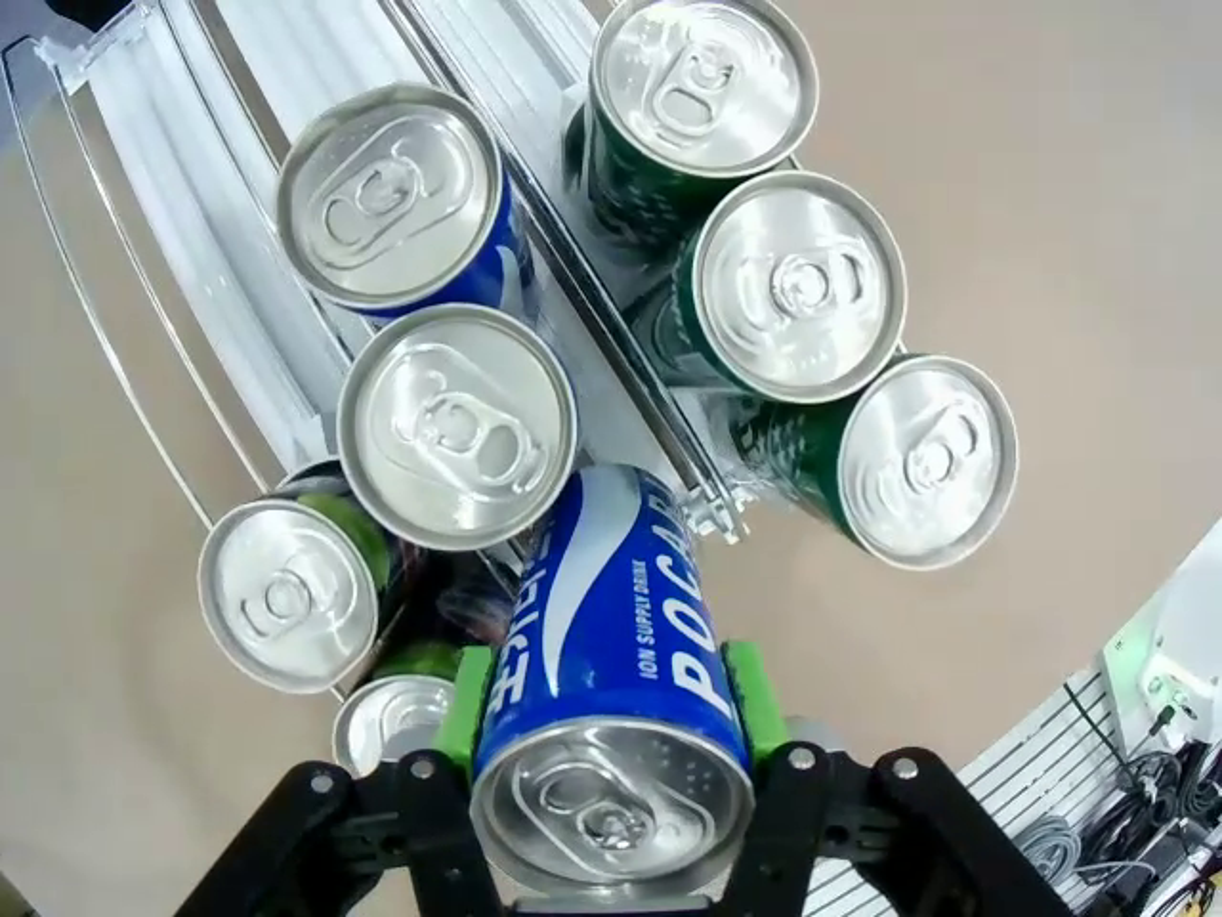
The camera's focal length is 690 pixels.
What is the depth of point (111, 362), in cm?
26.3
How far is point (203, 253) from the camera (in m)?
0.26
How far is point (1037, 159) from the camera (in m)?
0.29
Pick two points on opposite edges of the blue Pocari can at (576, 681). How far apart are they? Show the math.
Physical size ≈ 4.3 cm
Edge pixels: (491, 681), (728, 681)
Size in the image = 728 − 491 = 237 px
